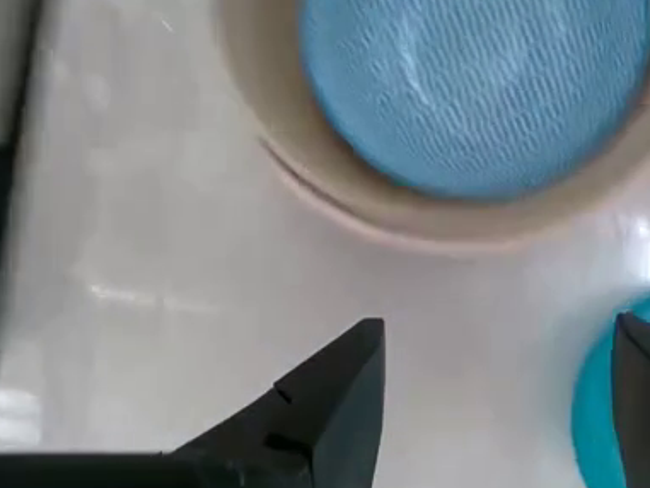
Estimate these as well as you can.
Which is further into the scene, point <621, 277> or the light blue bowl at <476, 52>?
Answer:
Point <621, 277>
Quick one: depth of point <38, 267> (millimetres)?
Answer:
Roughly 362 mm
Along the viewing direction, how far away is point <500, 99> (millimetres)?
Answer:
Roughly 194 mm
Depth ordering question: point <166, 340> in front of point <350, 69> relative to the camera?
Answer:
Nope
Say the depth of point <374, 94>. Measure in millimetres.
Answer:
Roughly 209 mm
